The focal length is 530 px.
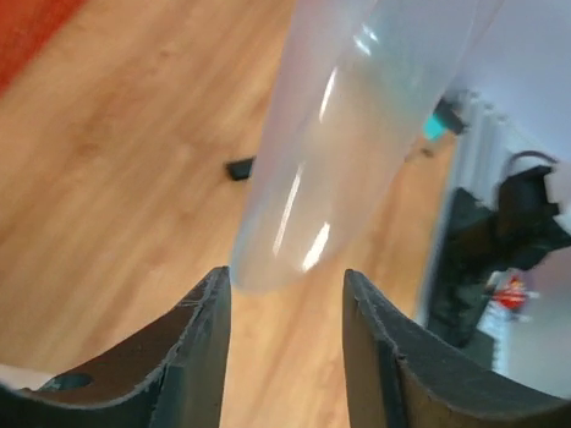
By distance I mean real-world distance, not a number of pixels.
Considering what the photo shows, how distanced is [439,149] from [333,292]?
302 mm

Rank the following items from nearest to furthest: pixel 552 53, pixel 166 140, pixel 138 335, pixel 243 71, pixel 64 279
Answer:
1. pixel 138 335
2. pixel 64 279
3. pixel 166 140
4. pixel 243 71
5. pixel 552 53

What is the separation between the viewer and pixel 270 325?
476mm

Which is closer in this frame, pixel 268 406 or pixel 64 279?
pixel 64 279

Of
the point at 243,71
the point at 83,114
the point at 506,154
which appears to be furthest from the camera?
the point at 506,154

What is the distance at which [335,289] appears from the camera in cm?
53.0

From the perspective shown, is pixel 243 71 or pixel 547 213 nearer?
pixel 547 213

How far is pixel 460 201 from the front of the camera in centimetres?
67.7

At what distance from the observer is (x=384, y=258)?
58.3 cm

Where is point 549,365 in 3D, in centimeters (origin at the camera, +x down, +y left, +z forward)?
(18.5, -32.3, 63.9)

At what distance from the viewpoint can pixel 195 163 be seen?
50.9 centimetres

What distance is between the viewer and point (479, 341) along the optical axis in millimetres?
594

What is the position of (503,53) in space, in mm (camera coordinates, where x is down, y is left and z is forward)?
(-233, -316, 761)

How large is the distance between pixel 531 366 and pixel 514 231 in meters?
0.195

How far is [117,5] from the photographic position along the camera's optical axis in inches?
21.35

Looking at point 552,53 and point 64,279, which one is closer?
point 64,279

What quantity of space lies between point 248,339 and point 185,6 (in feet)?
1.225

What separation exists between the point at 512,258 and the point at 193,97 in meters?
0.374

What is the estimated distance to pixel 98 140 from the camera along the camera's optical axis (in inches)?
18.40

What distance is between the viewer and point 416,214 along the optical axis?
0.639 m

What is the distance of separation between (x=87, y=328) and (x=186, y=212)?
13.6 centimetres

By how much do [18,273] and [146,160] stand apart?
14.9cm

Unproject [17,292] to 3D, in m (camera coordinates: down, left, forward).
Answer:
(0.057, 0.194, 0.383)
